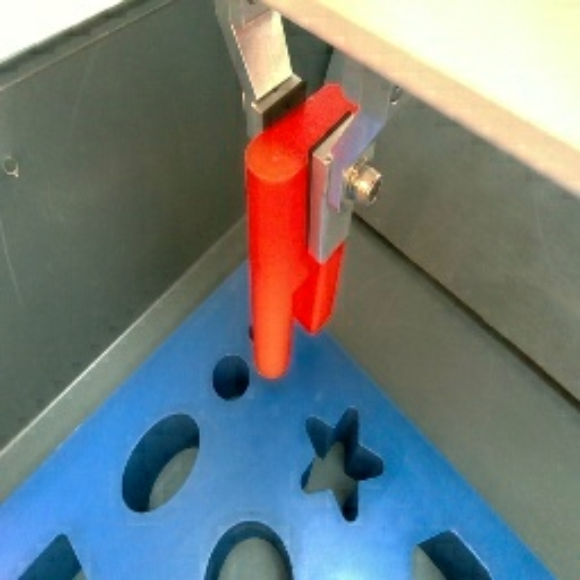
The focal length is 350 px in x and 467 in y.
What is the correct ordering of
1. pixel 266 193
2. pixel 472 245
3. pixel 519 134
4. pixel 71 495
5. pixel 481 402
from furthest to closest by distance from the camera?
1. pixel 472 245
2. pixel 481 402
3. pixel 71 495
4. pixel 266 193
5. pixel 519 134

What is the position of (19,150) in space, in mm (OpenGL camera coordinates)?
(-147, 58, -195)

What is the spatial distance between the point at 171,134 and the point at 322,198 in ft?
0.586

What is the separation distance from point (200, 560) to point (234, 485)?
0.030 meters

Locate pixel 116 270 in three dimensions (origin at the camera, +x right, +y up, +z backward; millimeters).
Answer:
(-124, 11, -261)

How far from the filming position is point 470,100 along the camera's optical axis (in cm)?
6.5

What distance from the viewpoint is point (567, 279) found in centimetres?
25.6

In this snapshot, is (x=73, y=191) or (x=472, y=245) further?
(x=472, y=245)

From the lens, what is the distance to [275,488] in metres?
0.187

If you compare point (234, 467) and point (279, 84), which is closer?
point (279, 84)

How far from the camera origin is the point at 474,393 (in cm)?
26.8

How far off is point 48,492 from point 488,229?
0.323m

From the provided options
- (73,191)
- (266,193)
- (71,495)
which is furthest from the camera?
(73,191)

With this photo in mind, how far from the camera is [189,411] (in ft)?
0.669

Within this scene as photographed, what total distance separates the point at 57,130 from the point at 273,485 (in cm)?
19.6

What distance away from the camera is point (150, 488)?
22.6 centimetres

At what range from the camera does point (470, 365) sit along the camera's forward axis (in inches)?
10.92

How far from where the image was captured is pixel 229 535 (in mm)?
188

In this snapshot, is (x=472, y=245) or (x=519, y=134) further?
(x=472, y=245)

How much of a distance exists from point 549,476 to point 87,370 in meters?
0.337

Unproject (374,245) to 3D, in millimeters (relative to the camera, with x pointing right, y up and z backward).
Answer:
(85, 31, -329)

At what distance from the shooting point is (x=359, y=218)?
343 millimetres

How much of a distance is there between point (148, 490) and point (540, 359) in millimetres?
292
